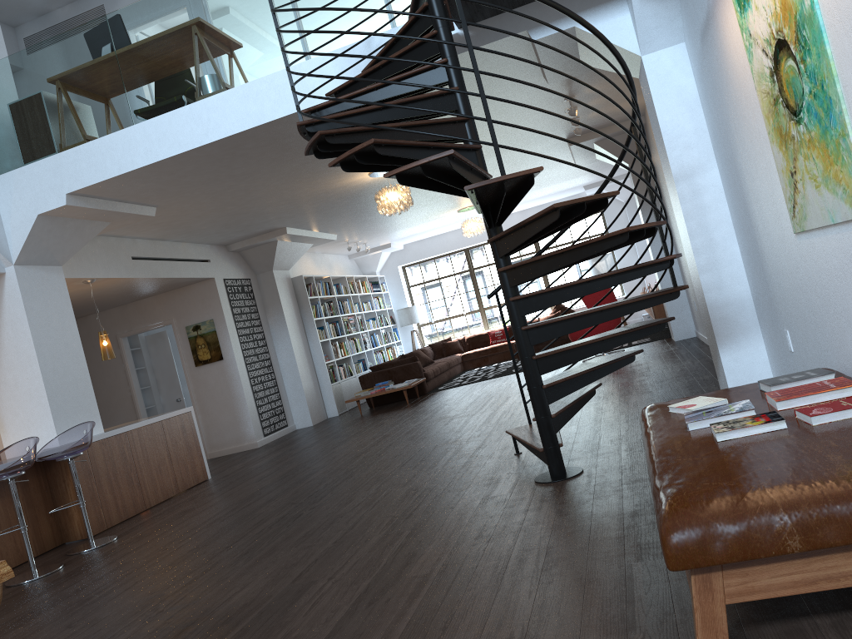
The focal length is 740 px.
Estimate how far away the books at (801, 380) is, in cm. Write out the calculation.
Endpoints: (759, 386), (834, 371)
Real span ≈ 31.5 cm
Span in the image = √((834 − 759)² + (386 − 371)²) = 76 px
Depth = focal length × real span / span in the image = 740 × 31.5 / 76 = 306.7 cm
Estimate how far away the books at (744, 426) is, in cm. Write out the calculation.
Endpoints: (712, 433), (784, 418)
Real span ≈ 25.2 cm
Span in the image = √((784 − 712)² + (433 − 418)²) = 74 px
Depth = focal length × real span / span in the image = 740 × 25.2 / 74 = 252.0 cm
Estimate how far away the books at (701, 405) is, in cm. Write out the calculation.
Endpoints: (669, 411), (726, 398)
Real span ≈ 24.7 cm
Span in the image = √((726 − 669)² + (411 − 398)²) = 58 px
Depth = focal length × real span / span in the image = 740 × 24.7 / 58 = 315.1 cm
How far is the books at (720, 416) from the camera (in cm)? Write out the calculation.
Endpoints: (686, 423), (753, 406)
Real span ≈ 26.5 cm
Span in the image = √((753 − 686)² + (423 − 406)²) = 69 px
Depth = focal length × real span / span in the image = 740 × 26.5 / 69 = 284.2 cm
